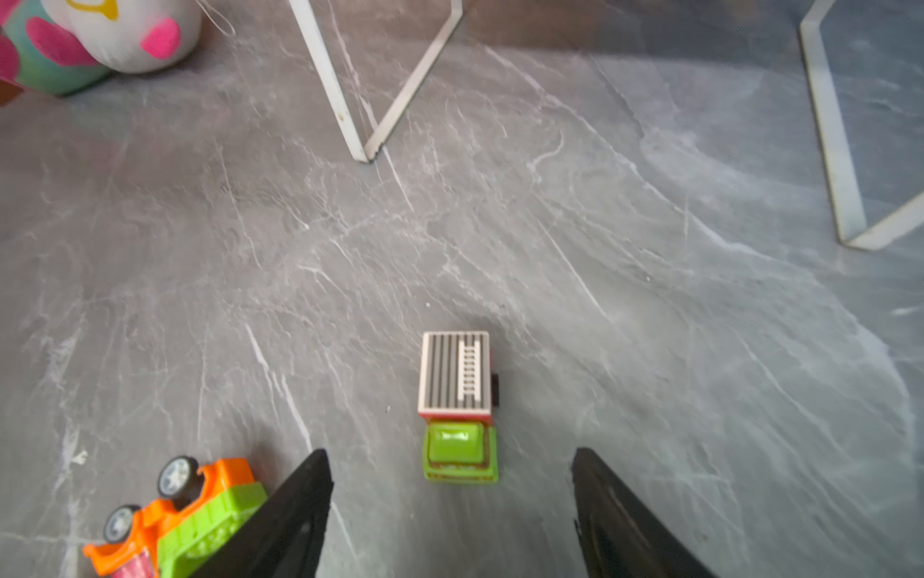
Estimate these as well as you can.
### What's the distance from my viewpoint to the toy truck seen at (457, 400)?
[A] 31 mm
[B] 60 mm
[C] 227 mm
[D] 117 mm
D

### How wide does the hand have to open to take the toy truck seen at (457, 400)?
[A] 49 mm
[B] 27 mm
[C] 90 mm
B

